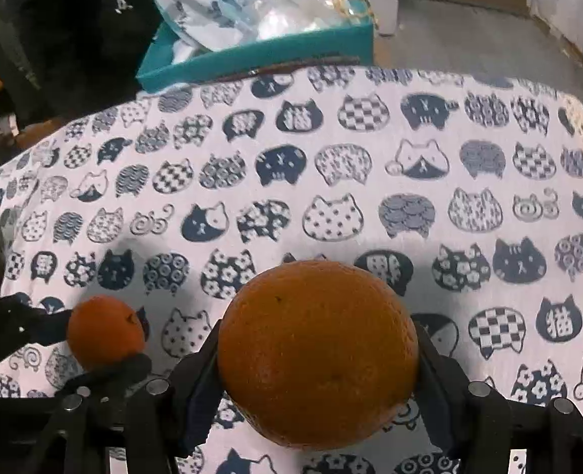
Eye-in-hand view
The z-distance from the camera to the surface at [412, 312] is 17.9 cm.
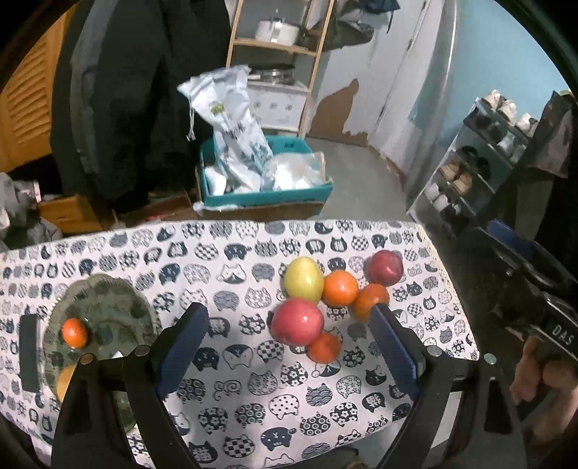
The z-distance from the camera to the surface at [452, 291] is 42.2 cm.
